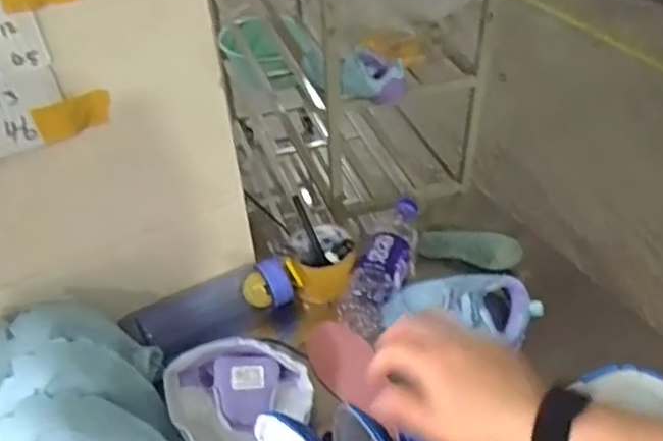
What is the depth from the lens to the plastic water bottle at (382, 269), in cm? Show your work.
Edges: (416, 203), (346, 324)
True size parallel to the image plane ≈ 18.2 cm
Size in the image = √((416 - 346)² + (324 - 203)²) = 140 px
Focal length ≈ 620 px
Depth = focal length × true size / size in the image = 620 × 18.2 / 140 = 80.6 cm
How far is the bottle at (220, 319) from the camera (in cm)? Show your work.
Edges: (124, 329), (298, 305)
True size parallel to the image plane ≈ 21.3 cm
Size in the image = √((298 - 124)² + (329 - 305)²) = 176 px
Depth = focal length × true size / size in the image = 620 × 21.3 / 176 = 75.0 cm
